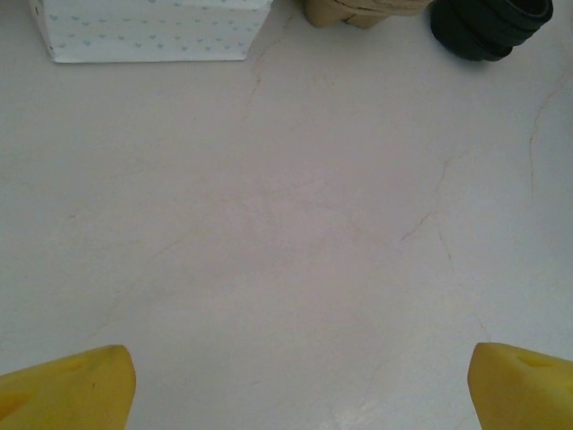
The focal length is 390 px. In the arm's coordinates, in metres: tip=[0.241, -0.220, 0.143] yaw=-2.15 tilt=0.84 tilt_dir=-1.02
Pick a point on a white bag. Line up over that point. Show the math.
White bag: pixel (88, 23)
Going straight down, the gripper lands at: (199, 349)
Offset right in the picture ≈ -0.070 m
Offset up in the picture ≈ 0.154 m
Picture right, in the arm's axes = (cos(yaw), sin(yaw)) = (cos(-2.15), sin(-2.15)) = (-0.547, -0.837)
Picture up, in the arm's axes = (-sin(yaw), cos(yaw)) = (0.837, -0.547)
Move = offset right × picture right + offset up × picture up = -0.070 × (-0.547, -0.837) + 0.154 × (0.837, -0.547) = (0.167, -0.026) m
Target = tip + move = (0.241, -0.220) + (0.167, -0.026) = (0.408, -0.246) m
Distance to move = √(0.167² + (-0.026)²) = 0.169 m
Lined up to begin with (within 0.02 m)? 0.169 ≥ 0.02, so no
